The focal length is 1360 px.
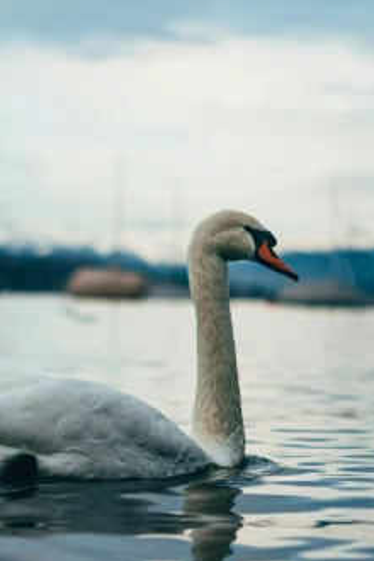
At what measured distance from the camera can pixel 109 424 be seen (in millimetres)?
7206

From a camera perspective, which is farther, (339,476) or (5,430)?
(339,476)

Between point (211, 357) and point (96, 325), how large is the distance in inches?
1700

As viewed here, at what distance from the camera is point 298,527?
6.56m

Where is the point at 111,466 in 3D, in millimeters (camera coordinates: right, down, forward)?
(-407, 1001, 7321)

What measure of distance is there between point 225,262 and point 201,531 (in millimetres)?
3134

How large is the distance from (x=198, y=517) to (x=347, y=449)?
382cm

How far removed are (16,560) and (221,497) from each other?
2.20m

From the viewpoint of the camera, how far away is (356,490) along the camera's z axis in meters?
8.05

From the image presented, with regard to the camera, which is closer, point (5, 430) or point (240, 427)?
point (5, 430)

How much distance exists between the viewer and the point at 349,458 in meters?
9.73

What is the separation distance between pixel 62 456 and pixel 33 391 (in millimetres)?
422

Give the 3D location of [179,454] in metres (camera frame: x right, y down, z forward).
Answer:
(-0.04, 0.98, 7.68)

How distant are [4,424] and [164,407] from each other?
7274mm

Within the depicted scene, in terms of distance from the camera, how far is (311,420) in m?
12.9

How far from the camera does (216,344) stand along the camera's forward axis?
8586 millimetres

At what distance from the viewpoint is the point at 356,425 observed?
12354 millimetres

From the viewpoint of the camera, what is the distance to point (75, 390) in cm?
710

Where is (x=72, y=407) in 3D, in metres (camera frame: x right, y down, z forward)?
(-0.60, 0.66, 7.11)

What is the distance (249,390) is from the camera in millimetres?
17504
